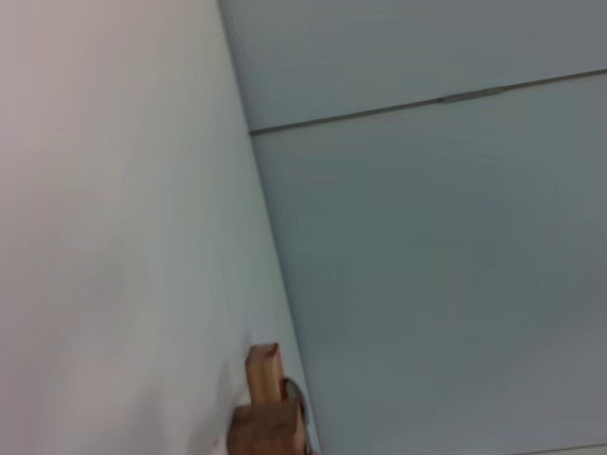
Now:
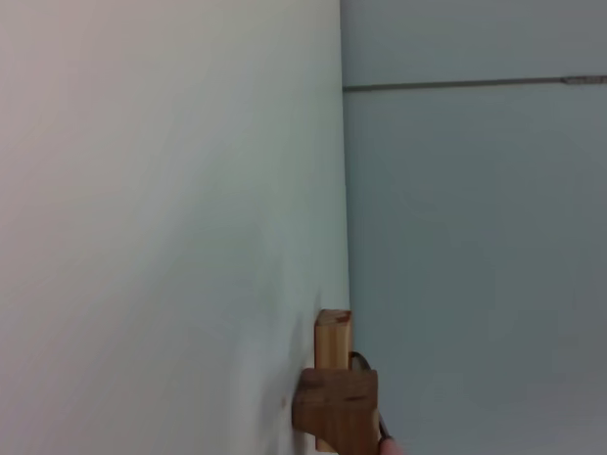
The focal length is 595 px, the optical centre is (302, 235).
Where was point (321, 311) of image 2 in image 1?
[251, 348]
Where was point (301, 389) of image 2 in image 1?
[234, 426]
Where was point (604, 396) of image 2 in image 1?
[528, 368]
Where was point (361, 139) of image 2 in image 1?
[275, 174]
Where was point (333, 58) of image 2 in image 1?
[232, 114]
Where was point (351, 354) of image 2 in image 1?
[284, 381]
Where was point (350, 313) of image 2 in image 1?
[277, 345]
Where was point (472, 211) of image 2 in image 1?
[384, 224]
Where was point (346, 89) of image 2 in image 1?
[253, 133]
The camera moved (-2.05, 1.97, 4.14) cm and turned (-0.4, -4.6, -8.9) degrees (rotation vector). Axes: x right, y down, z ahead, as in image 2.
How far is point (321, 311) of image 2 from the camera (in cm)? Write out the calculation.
In image 1: (251, 348)
Lens distortion: small
Corrected for the turn = (251, 348) rotated by (0.4, 4.6, 8.9) degrees = (282, 338)
Disparity in x = 282 - 321 = -39 px
Pixels from centre = 282 - 302 = -20 px
Depth = (focal length * move right - pixels from centre * move ahead) / disparity = (595 * (-2.05) - (-20) * 4.14) / (-39) = (-1219.75 - (-82.8)) / (-39) = -1136.95 / (-39) = 29.2 cm
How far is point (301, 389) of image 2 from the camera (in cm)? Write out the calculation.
In image 1: (234, 426)
Lens distortion: small
Corrected for the turn = (234, 426) rotated by (0.4, 4.6, 8.9) degrees = (254, 411)
Disparity in x = 254 - 301 = -47 px
Pixels from centre = 254 - 302 = -48 px
Depth = (focal length * move right - pixels from centre * move ahead) / disparity = (595 * (-2.05) - (-48) * 4.14) / (-47) = (-1219.75 - (-198.72)) / (-47) = -1021.03 / (-47) = 21.7 cm
